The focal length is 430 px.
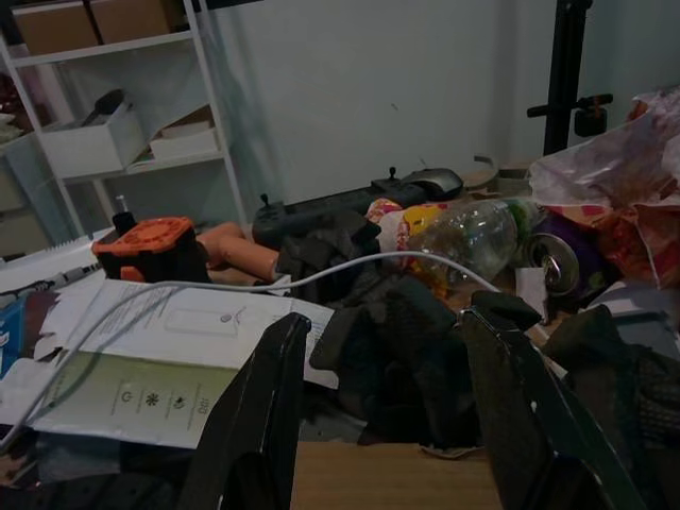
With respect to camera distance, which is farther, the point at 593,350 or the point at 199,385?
the point at 199,385

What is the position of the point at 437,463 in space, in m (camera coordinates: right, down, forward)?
(0.044, 0.099, 0.204)

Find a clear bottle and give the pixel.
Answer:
(469,239)

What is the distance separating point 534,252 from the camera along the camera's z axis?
376 mm

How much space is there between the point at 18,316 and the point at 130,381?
12.4 cm

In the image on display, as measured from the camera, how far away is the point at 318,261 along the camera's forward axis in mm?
355

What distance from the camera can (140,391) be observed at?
245mm

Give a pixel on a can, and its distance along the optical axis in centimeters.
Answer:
(553,265), 35.6 centimeters

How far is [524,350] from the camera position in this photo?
8.2cm

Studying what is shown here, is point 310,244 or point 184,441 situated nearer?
point 184,441

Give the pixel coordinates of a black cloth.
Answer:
(404, 355)

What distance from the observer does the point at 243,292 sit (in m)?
0.293

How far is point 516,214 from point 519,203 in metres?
0.013

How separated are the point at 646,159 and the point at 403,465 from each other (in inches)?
11.06

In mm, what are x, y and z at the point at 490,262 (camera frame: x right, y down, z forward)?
(123, 8, 363)

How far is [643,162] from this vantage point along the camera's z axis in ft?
1.043

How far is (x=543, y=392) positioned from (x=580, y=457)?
0.012 m

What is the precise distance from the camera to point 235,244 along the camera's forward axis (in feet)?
1.594

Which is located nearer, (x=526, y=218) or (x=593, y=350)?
(x=593, y=350)

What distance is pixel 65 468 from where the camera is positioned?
9.39 inches
